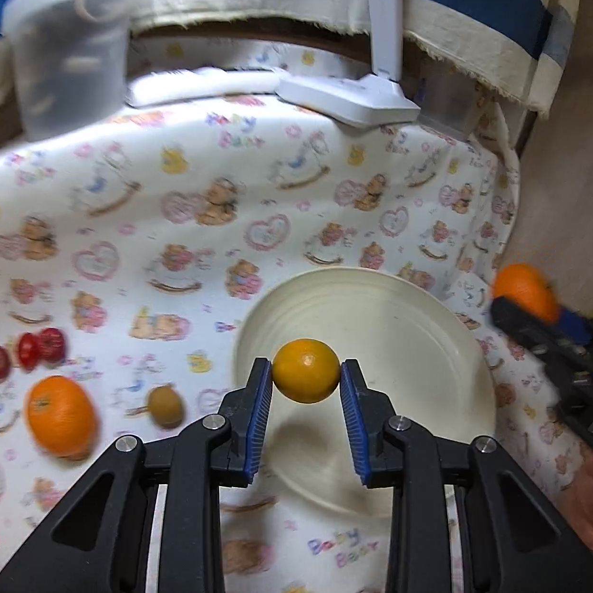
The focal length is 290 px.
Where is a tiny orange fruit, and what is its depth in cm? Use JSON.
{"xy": [305, 368], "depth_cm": 11.3}
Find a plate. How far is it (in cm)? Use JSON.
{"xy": [411, 346], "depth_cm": 22.8}
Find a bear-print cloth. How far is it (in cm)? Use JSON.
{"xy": [138, 234], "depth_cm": 17.3}
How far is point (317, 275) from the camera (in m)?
0.24
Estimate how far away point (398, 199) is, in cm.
26.3
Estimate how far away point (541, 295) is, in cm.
11.7
